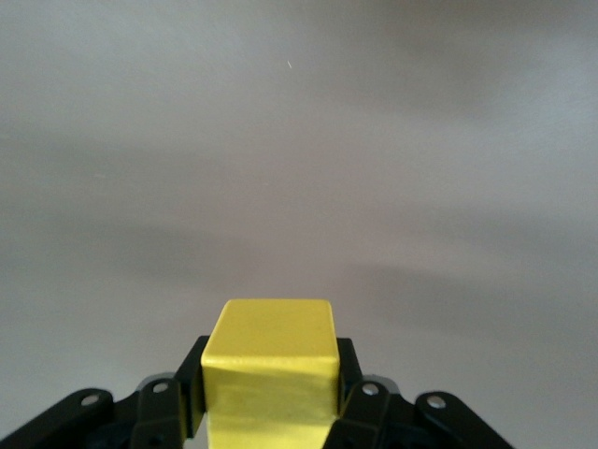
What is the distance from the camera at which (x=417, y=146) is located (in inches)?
12.83

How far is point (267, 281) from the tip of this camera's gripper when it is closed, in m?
0.215

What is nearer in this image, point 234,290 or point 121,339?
point 234,290

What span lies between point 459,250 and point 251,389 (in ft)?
0.888

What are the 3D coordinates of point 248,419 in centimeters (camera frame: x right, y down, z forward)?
(-2.3, 8.3, 15.4)

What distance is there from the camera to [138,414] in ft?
0.335

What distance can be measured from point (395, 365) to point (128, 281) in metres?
0.306

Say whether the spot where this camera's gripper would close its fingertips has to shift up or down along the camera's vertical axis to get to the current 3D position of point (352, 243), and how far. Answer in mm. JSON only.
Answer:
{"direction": "up", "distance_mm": 42}

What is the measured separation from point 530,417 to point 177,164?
47.2cm

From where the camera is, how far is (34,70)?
0.330m

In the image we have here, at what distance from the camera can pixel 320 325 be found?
175 mm

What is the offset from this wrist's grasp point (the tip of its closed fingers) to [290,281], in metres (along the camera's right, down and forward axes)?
(-0.001, -0.003, 0.212)

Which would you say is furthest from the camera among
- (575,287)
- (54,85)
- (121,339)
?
(121,339)

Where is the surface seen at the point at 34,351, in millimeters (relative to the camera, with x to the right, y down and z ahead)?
(-319, 150, 428)

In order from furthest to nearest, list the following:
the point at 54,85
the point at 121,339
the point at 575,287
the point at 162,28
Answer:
1. the point at 121,339
2. the point at 575,287
3. the point at 54,85
4. the point at 162,28

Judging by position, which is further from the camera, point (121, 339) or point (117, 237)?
point (121, 339)

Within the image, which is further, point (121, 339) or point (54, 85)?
point (121, 339)

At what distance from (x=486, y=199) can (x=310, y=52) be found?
0.208 meters

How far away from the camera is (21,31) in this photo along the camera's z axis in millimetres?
321

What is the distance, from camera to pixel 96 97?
1.094 ft

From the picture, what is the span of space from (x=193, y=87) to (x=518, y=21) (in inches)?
10.95

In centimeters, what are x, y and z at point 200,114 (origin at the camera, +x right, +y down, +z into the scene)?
(-9.3, -10.2, 33.2)

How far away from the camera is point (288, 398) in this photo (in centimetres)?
15.1

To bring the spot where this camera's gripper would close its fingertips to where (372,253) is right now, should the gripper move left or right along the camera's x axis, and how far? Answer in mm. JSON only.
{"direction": "right", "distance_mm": 81}

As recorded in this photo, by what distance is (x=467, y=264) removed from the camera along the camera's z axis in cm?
35.6

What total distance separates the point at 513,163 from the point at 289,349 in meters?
0.282

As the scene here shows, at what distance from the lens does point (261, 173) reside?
0.344 meters
